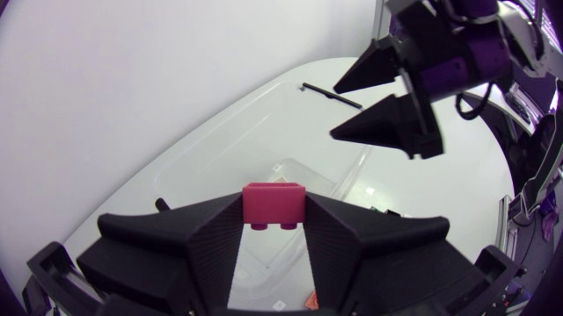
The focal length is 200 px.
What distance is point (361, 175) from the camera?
0.395 metres

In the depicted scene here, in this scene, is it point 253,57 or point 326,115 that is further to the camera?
point 253,57

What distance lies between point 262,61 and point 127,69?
426mm

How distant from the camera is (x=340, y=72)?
2.310ft

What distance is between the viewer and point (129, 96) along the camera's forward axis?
1.166 ft

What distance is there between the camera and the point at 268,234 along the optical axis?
1.081ft

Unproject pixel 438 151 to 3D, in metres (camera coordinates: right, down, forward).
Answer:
(0.116, 0.006, 0.105)

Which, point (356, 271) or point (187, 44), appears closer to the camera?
point (356, 271)

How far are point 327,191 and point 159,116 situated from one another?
0.433m

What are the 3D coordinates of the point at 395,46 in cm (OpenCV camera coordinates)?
(12.6, -10.0, 16.1)

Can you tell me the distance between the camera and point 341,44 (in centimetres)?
95.1

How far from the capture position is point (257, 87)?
66.7 cm

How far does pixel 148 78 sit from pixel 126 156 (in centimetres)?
20.6

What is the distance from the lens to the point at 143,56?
34.0 cm

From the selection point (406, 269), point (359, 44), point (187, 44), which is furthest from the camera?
point (359, 44)

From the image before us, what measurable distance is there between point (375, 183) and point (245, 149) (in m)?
0.278

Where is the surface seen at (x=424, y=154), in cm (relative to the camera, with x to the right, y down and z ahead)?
(10.6, 0.8, 11.0)

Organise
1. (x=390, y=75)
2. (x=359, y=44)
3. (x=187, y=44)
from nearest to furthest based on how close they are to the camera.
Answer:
(x=390, y=75) → (x=187, y=44) → (x=359, y=44)

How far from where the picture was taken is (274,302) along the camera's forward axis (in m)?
0.245

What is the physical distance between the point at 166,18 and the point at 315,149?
1.509ft

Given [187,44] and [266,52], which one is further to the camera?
[266,52]

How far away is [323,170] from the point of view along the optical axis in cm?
41.4

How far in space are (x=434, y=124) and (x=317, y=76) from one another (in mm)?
620
